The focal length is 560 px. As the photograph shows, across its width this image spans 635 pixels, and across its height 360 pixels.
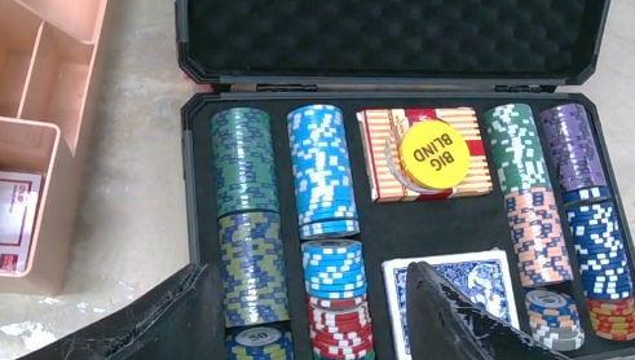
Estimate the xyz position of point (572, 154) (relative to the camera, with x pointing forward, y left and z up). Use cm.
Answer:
(41.5, -19.4, 1.9)

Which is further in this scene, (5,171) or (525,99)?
(525,99)

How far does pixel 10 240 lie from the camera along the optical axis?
351 mm

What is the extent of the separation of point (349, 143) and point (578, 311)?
0.667 feet

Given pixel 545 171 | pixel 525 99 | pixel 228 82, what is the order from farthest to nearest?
pixel 525 99 > pixel 545 171 > pixel 228 82

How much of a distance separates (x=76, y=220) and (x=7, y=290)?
62 millimetres

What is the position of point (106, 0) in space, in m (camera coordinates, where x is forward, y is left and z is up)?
(0.388, 0.145, 0.124)

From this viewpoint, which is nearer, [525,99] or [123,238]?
[123,238]

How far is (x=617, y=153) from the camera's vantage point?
509 mm

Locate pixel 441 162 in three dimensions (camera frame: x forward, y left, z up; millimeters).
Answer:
(372, -84, 12)

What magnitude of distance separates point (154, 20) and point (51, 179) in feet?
0.61

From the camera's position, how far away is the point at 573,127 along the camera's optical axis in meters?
0.42

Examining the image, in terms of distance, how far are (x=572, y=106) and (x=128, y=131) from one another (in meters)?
0.34

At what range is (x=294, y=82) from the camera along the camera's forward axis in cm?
38.5

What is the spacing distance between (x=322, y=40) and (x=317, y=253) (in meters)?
0.15

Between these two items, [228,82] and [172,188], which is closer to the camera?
[228,82]

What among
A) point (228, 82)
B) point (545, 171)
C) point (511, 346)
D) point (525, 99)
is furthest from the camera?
point (525, 99)

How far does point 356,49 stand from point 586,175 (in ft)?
0.64

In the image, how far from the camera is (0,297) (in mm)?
355

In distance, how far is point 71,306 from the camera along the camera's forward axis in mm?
362

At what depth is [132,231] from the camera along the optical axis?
38.6 cm

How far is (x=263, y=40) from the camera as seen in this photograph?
38.7cm

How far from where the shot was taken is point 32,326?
0.35m
